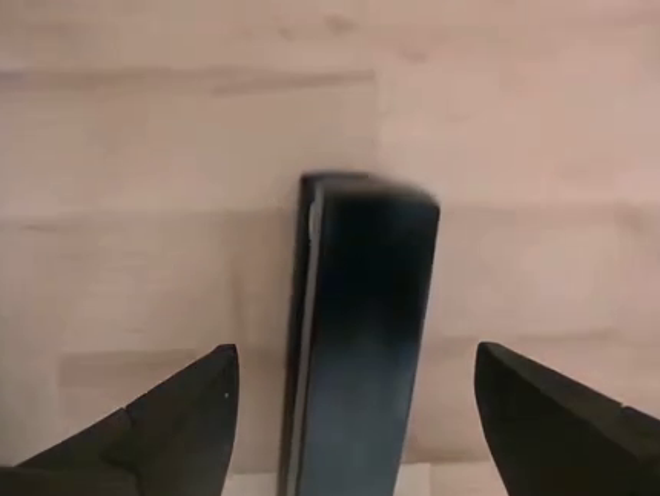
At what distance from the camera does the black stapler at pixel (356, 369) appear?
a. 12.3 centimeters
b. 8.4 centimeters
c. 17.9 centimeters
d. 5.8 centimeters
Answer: a. 12.3 centimeters
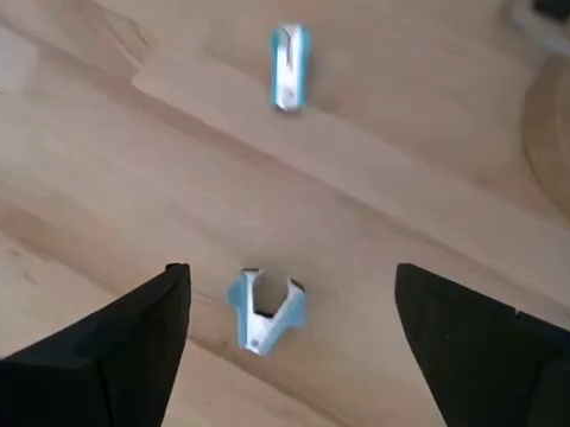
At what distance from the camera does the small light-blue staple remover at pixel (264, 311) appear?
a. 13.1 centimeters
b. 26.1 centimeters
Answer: b. 26.1 centimeters
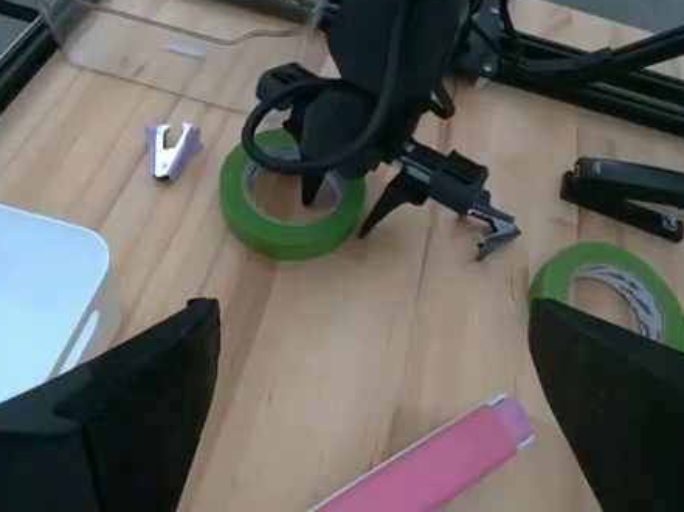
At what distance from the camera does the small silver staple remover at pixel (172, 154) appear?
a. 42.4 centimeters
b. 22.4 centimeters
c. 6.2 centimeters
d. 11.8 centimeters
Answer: a. 42.4 centimeters
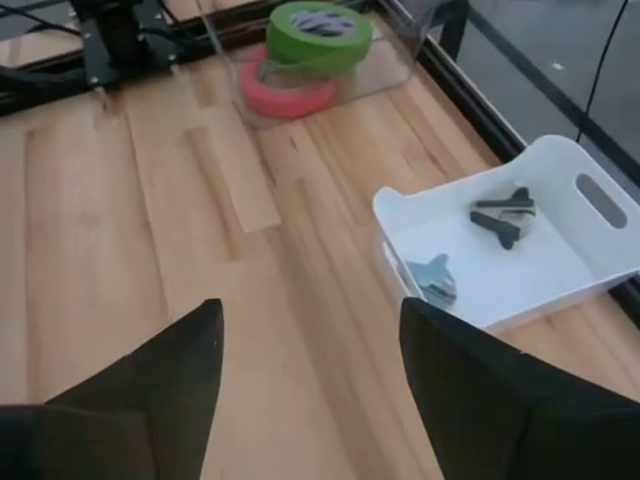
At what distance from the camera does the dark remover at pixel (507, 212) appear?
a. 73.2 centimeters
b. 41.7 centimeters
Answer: b. 41.7 centimeters
